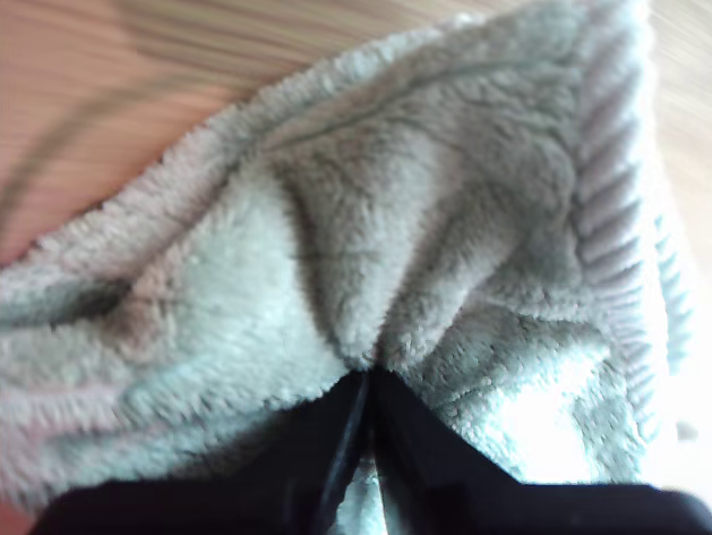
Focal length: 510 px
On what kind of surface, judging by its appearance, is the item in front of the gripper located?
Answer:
A wood-grained surface
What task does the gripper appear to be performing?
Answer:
Grasping and handling a soft fabric item
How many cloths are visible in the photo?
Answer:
There is one cloth visible.
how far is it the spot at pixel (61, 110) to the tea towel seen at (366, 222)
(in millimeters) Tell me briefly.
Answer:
Roughly 60 millimetres in a straight line.
